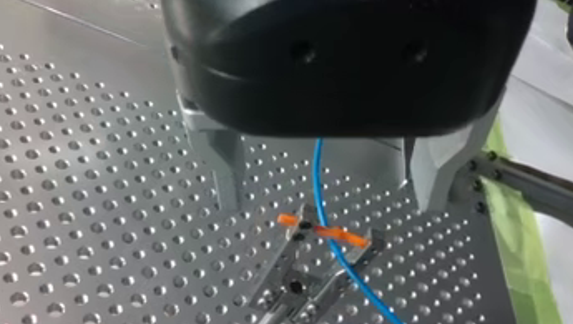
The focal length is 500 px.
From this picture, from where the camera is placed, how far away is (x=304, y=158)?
44.3cm

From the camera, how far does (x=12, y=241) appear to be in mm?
300

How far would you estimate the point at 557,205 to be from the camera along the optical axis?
550mm

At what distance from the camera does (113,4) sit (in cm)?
49.1

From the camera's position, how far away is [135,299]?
1.003ft

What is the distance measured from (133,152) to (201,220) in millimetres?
75

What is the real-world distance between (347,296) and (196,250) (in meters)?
0.112

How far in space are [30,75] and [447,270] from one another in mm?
363

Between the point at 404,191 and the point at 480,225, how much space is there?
0.080m

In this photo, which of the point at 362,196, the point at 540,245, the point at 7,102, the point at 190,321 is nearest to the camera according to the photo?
the point at 190,321

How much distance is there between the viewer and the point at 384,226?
0.423 m

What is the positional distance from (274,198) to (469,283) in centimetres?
17.5

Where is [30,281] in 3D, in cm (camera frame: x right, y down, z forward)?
(-14.5, 6.8, 28.7)

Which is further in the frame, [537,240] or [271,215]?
[537,240]

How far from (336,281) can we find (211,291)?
0.155 meters

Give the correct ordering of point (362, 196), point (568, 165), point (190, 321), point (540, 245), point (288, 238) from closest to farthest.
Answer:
point (288, 238), point (190, 321), point (362, 196), point (540, 245), point (568, 165)

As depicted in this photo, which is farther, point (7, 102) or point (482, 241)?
point (482, 241)

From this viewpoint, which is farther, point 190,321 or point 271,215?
point 271,215

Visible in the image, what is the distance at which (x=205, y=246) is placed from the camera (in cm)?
34.5

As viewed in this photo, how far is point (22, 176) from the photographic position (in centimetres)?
33.5

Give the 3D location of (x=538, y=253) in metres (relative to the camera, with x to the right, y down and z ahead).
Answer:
(0.235, 0.085, 0.467)

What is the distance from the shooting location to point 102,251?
0.316 meters

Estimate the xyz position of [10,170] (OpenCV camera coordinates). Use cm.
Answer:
(-17.9, 0.5, 33.1)
